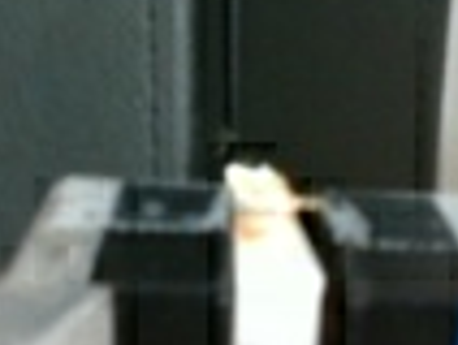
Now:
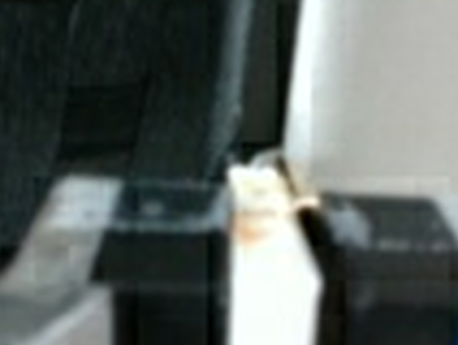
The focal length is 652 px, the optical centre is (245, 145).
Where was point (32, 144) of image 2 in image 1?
out of view
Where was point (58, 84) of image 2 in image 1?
out of view
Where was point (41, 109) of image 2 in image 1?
out of view
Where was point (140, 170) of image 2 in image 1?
out of view
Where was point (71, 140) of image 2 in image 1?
out of view
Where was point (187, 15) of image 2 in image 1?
out of view
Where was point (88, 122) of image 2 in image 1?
out of view
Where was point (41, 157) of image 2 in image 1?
out of view
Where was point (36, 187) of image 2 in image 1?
out of view
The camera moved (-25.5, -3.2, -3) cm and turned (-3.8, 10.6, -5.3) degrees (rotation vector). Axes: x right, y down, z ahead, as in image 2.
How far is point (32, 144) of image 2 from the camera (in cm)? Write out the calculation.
Same point in image 1: out of view, so can't triangulate
Estimated depth ≈ 22.6 cm
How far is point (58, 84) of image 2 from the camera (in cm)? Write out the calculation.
Same point in image 1: out of view, so can't triangulate
Estimated depth ≈ 22.3 cm
